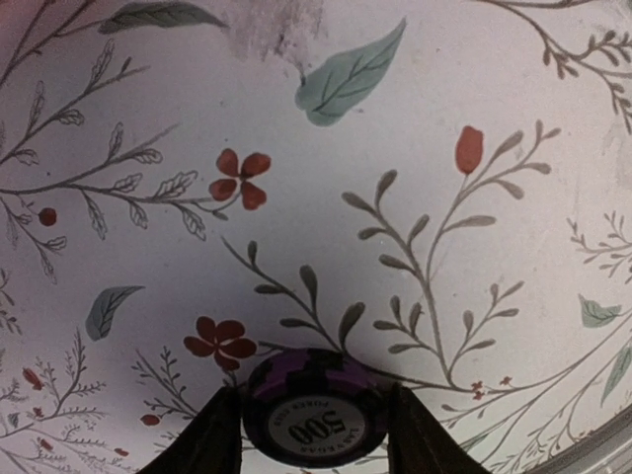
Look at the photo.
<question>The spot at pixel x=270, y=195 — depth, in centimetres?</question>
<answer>7.6 cm.</answer>
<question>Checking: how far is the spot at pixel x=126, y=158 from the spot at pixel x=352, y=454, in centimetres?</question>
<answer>It comes to 10.2 cm.</answer>
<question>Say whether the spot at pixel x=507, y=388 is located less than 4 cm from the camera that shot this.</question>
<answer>No</answer>
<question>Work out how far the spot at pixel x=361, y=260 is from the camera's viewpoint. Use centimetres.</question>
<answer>I'd estimate 8.0 cm.</answer>
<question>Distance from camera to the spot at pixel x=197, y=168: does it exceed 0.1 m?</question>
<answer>No</answer>
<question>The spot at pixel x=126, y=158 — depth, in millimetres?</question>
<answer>I'd say 74 mm.</answer>
